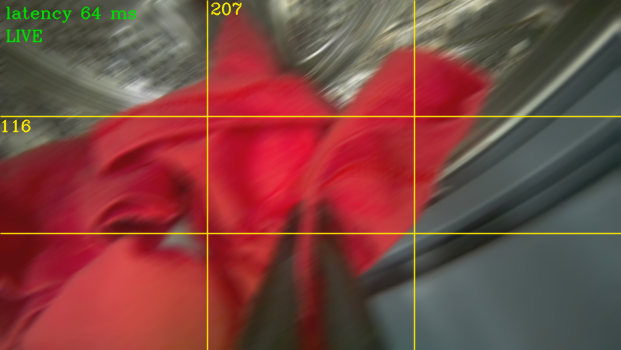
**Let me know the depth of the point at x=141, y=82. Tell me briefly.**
About 28.6 cm from the camera.

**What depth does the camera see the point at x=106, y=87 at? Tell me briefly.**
Close to 27.5 cm.

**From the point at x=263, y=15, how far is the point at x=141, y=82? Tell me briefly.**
Looks like 17.4 cm.

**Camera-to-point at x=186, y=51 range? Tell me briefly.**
Looks like 27.8 cm.

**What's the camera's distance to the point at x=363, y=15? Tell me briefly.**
About 28.2 cm.

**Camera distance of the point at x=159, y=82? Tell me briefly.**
I'd say 29.5 cm.

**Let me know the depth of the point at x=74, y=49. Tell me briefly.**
Close to 24.1 cm.

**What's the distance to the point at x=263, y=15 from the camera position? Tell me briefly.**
Maybe 26.4 cm.

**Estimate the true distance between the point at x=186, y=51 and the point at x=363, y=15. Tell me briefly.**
Straight line: 22.1 cm.

